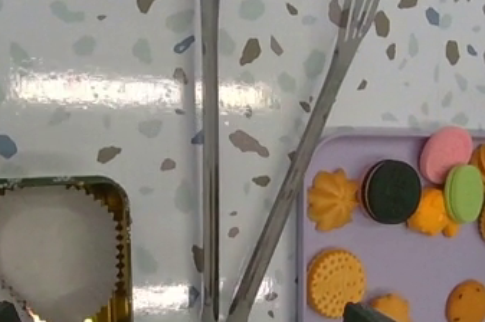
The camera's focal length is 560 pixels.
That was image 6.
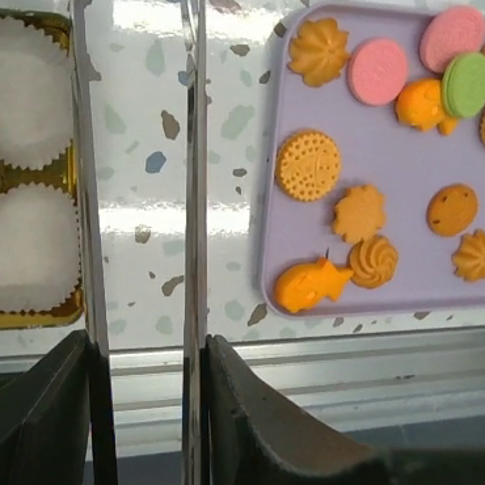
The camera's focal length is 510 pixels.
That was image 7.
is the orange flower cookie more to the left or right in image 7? Right
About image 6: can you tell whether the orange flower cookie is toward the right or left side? Right
